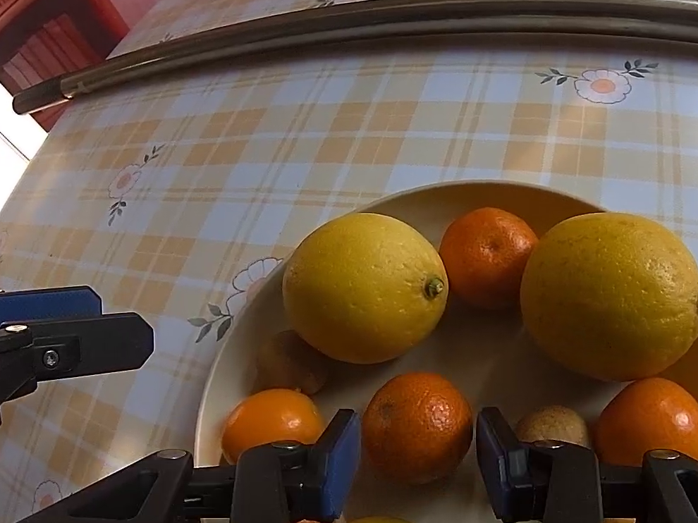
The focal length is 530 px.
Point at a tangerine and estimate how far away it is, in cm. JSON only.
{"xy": [419, 420], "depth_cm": 14.2}
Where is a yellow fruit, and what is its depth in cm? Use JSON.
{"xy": [364, 280], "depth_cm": 17.0}
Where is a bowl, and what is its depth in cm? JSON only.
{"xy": [485, 350], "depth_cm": 20.0}
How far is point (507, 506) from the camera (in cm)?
9.7
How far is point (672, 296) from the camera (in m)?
0.14
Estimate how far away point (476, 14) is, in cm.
28.3
